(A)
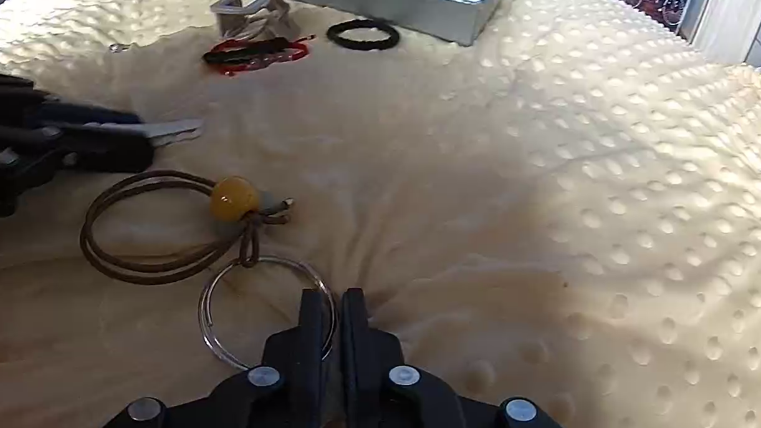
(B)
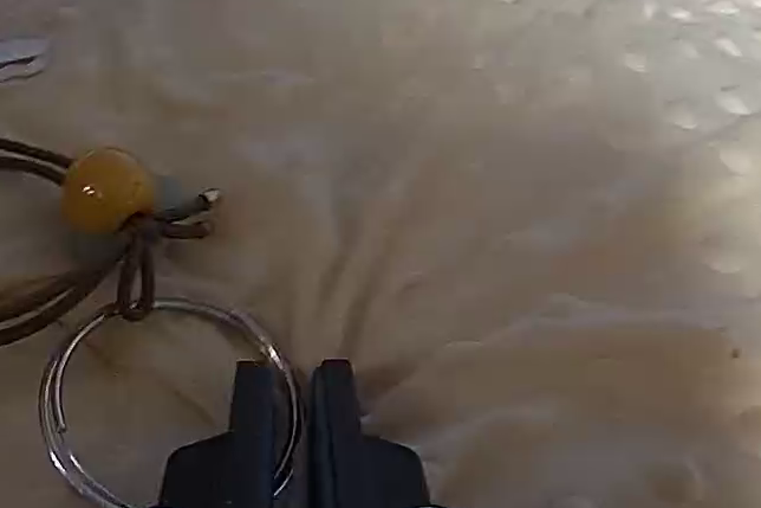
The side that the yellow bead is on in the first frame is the left.
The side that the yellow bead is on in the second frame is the left.
